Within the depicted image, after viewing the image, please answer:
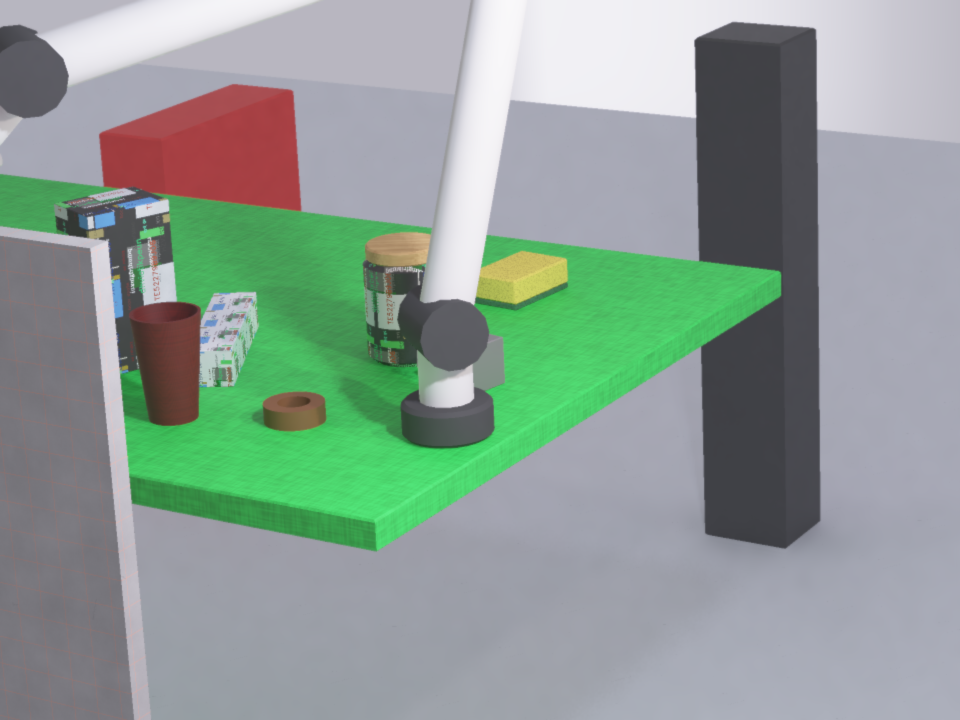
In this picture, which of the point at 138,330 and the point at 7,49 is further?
the point at 138,330

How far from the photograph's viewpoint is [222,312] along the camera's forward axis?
291.3 centimetres

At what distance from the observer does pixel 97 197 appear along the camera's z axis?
2.863 metres

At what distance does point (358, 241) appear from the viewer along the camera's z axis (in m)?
3.279

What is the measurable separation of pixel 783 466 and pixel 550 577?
0.424 m

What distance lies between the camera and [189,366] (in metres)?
2.691

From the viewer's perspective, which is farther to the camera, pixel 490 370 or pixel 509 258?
pixel 509 258

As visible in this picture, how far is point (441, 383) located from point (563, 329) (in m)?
0.351

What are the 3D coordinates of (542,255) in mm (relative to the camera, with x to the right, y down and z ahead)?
(68, -113, 3075)

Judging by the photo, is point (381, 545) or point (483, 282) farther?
point (483, 282)

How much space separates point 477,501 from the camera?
4.988 meters

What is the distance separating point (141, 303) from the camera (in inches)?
112.41

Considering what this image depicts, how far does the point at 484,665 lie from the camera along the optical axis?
4337 millimetres

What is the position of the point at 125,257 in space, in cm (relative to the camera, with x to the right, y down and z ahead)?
(-35.3, -10.2, 283.2)

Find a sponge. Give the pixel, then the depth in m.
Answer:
(521, 280), 2.999 m

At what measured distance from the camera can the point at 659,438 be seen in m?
5.248

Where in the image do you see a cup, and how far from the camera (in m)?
(169, 360), 2.679 m

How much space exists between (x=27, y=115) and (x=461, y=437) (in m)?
0.514

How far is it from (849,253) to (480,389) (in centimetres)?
375.7
